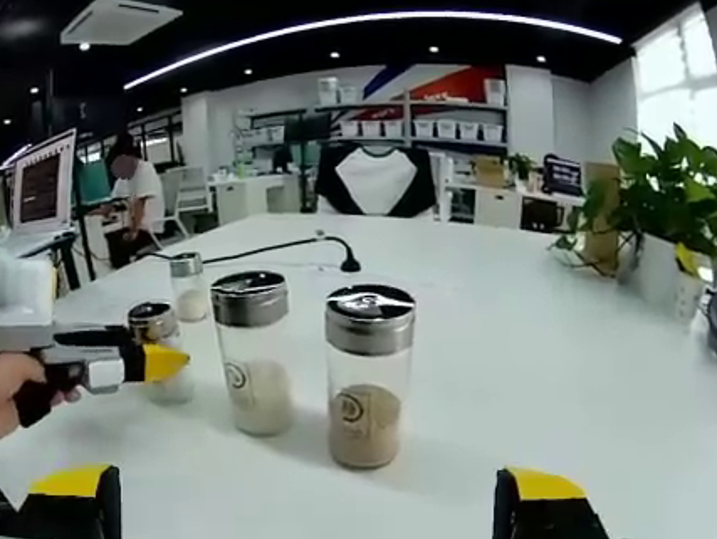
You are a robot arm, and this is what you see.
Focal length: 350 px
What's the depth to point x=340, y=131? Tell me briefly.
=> The camera is separated from point x=340, y=131 by 521.7 cm.
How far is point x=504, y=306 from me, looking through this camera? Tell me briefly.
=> The camera's distance to point x=504, y=306 comes out to 50.0 cm.
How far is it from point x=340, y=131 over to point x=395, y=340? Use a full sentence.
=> In the real scene, point x=340, y=131 and point x=395, y=340 are separated by 548.5 cm, point to point.
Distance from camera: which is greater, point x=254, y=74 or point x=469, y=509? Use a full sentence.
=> Between point x=254, y=74 and point x=469, y=509, the greater distance from the camera belongs to point x=254, y=74.
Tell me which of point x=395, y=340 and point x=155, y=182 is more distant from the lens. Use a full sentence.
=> Comparing point x=395, y=340 with point x=155, y=182, the object at greater depth is point x=155, y=182.
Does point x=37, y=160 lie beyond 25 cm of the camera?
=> yes
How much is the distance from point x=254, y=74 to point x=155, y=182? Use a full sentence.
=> Measured in 3D, the distance from point x=254, y=74 to point x=155, y=182 is 409.8 cm.
